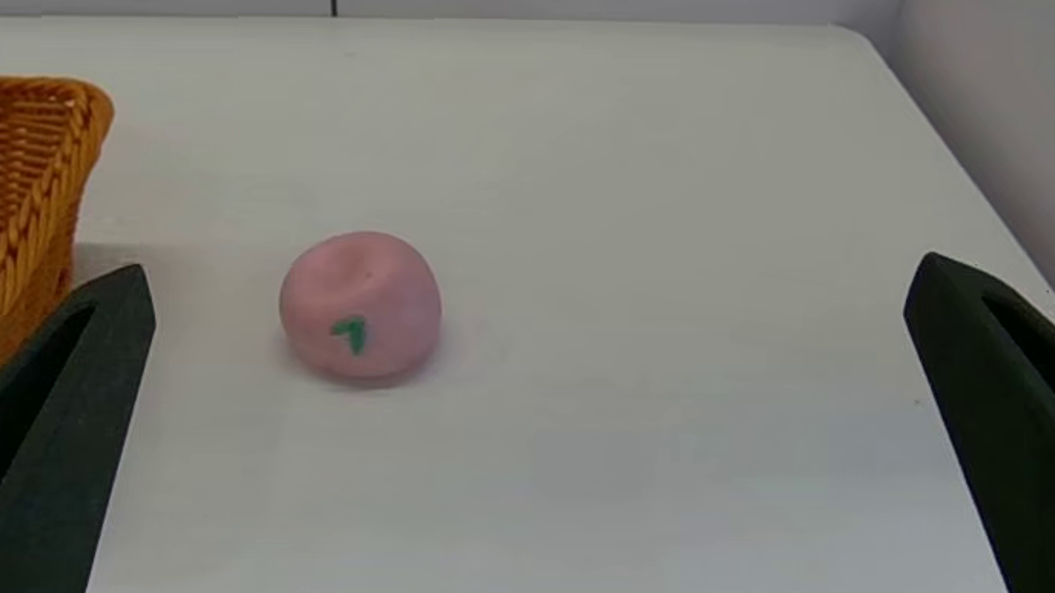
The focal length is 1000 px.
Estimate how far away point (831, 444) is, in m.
0.343
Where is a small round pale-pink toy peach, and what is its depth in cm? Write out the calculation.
Location: (360, 308)
Opposite edges: (280, 309), (443, 309)
Span in pixels = 443 - 280 = 163 px
Actual span ≈ 5.9 cm
Depth = focal length × actual span / span in pixels = 1000 × 5.9 / 163 = 36.2 cm
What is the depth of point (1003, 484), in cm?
10.2
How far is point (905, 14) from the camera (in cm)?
64.1
